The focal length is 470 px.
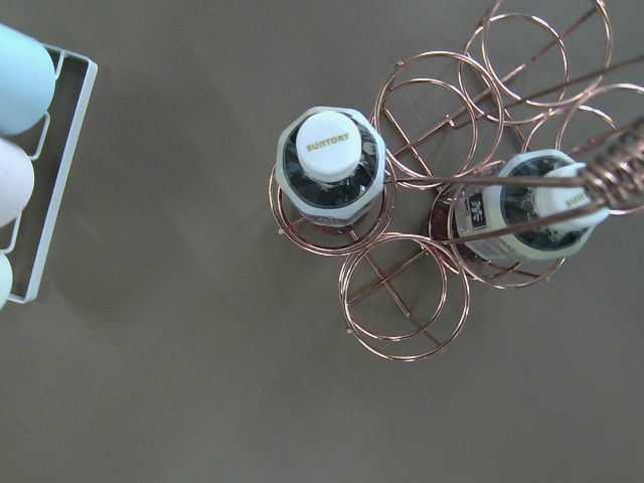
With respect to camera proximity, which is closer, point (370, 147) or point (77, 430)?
point (370, 147)

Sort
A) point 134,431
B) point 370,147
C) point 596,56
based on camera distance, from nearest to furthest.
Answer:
1. point 370,147
2. point 596,56
3. point 134,431

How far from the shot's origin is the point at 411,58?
426 mm

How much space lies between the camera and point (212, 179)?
17.37 inches

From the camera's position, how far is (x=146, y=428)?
0.46 m

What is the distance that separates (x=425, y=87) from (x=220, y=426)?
0.38m

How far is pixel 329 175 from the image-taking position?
24.2 cm

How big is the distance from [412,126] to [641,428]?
0.36 metres

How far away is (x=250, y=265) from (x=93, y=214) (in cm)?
15.7

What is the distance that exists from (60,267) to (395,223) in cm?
32.1

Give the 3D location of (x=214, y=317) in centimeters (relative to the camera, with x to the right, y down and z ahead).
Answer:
(-10.3, 7.0, 44.9)

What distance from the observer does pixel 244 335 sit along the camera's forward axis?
1.473ft

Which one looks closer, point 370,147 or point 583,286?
point 370,147

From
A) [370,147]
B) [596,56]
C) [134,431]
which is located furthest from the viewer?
[134,431]

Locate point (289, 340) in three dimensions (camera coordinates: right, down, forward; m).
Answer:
(-0.032, 0.092, 0.448)

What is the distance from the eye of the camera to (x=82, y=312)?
451 mm

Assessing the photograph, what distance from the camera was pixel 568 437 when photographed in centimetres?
44.4

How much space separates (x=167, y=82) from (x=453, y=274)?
0.32 meters

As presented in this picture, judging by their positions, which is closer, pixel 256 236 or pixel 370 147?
pixel 370 147

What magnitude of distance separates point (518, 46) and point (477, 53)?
0.04 meters

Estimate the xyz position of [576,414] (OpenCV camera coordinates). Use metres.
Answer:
(0.240, 0.161, 0.443)

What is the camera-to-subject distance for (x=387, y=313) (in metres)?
0.44

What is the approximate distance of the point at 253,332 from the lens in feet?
1.47
